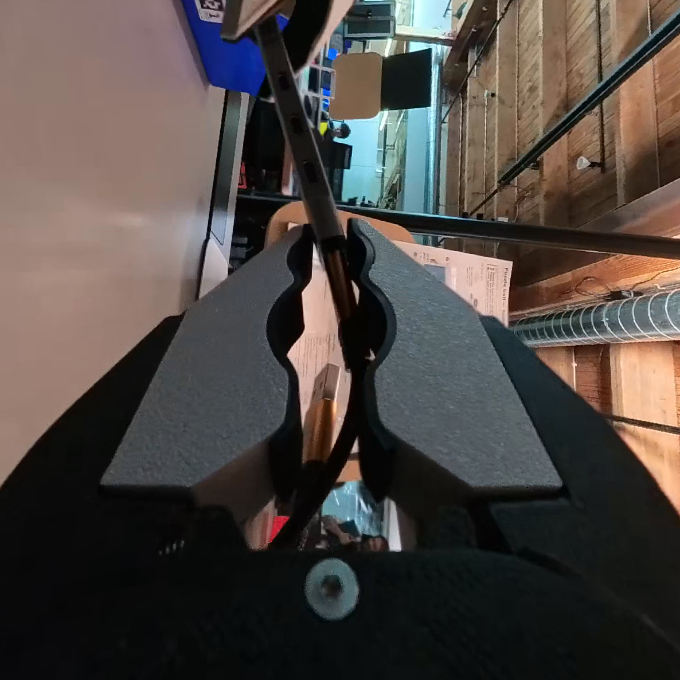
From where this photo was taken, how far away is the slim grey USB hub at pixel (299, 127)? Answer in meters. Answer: about 0.13 m
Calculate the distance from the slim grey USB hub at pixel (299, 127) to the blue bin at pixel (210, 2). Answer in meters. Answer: about 0.36 m
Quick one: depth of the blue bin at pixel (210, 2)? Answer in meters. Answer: about 0.37 m
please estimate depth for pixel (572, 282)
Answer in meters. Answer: about 3.68 m
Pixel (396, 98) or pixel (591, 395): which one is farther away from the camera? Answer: pixel (591, 395)
